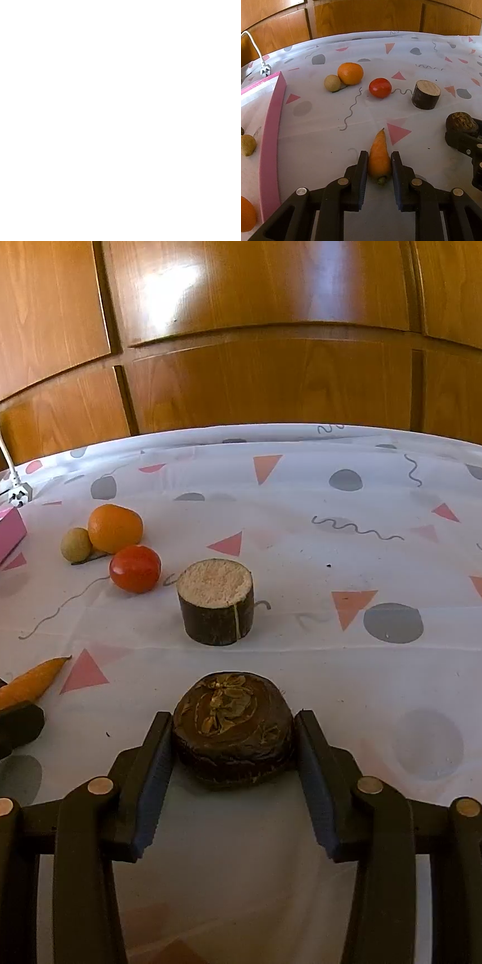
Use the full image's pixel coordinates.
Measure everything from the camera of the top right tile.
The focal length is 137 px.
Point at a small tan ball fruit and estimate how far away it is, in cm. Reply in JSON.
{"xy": [332, 83], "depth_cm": 18.5}
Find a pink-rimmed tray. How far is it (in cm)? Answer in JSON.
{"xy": [270, 133], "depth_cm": 10.9}
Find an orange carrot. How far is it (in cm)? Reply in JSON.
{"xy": [379, 158], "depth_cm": 10.9}
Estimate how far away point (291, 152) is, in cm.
11.9
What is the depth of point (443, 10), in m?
0.356
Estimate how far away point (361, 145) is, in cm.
13.1
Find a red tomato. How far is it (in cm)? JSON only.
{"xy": [380, 88], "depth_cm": 17.4}
